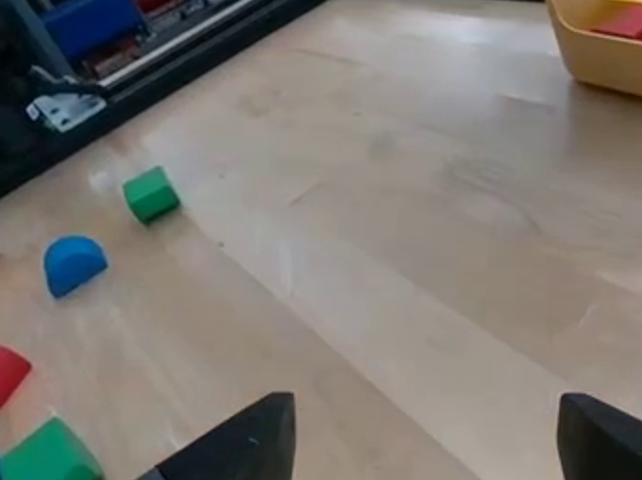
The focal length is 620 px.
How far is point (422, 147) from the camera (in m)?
0.36
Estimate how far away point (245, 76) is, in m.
0.56
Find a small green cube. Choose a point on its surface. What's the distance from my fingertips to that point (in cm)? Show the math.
Where the fingertips would meet: pixel (427, 413), depth ~ 10.9 cm
Small green cube: pixel (149, 192), depth ~ 40.0 cm
Forward = object depth - fingertip depth = 40.0 - 10.9 = 29.1 cm
Right of the fingertips ~ -15.3 cm
Down from the fingertips ~ -9.5 cm
Straight-line distance = sqrt(forward**2 + right**2 + down**2) = sqrt(29.1**2 + (-15.3)**2 + (-9.5)**2) = 34.2 cm
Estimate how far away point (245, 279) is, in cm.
32.6
